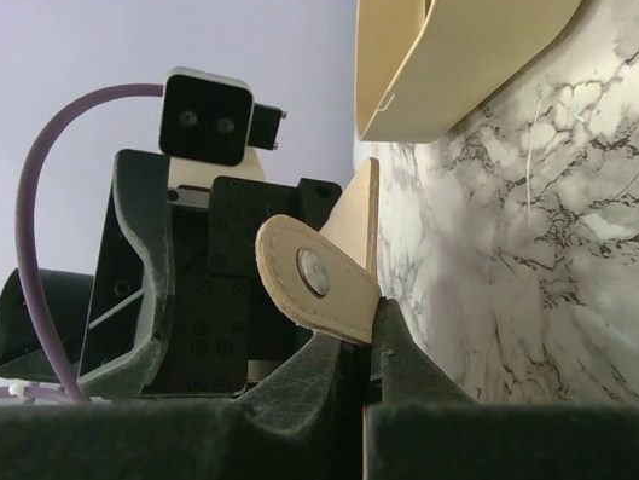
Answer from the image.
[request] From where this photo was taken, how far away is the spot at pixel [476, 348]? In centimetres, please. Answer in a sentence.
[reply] In camera coordinates, the spot at pixel [476, 348] has a depth of 21.3 cm.
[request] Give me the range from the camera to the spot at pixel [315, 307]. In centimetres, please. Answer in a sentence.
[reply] In this image, the depth of the spot at pixel [315, 307] is roughly 10.3 cm.
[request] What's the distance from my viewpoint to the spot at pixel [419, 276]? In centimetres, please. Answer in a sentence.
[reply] The z-distance from the camera to the spot at pixel [419, 276] is 31.6 cm.
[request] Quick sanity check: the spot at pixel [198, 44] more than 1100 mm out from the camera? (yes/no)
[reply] no
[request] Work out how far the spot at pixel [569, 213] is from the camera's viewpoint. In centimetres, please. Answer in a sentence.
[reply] The depth of the spot at pixel [569, 213] is 14.0 cm.
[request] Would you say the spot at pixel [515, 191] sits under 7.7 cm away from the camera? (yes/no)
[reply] no
